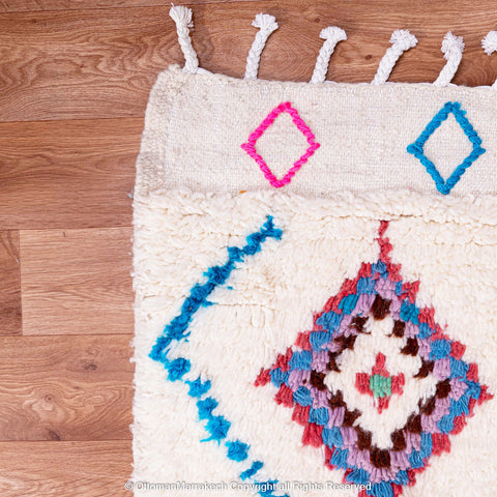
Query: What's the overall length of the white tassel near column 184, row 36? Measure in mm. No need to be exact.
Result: 78 millimeters.
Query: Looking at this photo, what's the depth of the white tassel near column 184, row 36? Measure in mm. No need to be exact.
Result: 756 millimeters.
